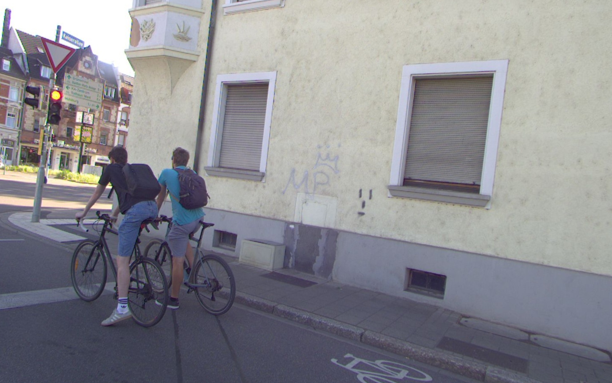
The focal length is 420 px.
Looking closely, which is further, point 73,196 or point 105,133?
point 105,133

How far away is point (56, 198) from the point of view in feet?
56.3

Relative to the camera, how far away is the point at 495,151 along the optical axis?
243 inches

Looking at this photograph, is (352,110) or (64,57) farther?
(64,57)

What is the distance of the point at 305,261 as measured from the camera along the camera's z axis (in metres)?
7.47

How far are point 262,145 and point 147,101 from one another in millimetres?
3618

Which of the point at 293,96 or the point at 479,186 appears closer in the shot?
the point at 479,186

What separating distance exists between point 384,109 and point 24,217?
9.42 metres

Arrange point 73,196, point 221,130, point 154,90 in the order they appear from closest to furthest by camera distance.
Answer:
point 221,130 < point 154,90 < point 73,196

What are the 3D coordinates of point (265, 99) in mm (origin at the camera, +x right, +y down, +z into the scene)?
(-813, -1793, 8426)

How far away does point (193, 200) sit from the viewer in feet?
16.0

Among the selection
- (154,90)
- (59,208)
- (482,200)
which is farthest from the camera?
(59,208)

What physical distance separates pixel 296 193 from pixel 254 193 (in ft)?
3.20

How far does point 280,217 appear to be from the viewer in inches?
311

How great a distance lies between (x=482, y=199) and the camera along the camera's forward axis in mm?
6100

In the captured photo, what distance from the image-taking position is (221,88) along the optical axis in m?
8.80

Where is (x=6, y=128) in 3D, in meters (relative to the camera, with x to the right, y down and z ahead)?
(-37.85, -7.71, 51.55)

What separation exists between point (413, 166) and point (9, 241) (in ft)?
24.1

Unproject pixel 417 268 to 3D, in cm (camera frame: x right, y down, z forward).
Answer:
(172, 115, 655)

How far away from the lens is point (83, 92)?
10.5m

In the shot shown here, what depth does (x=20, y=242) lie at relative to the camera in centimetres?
761

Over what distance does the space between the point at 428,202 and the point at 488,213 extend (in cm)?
86

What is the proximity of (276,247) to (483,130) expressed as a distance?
382cm
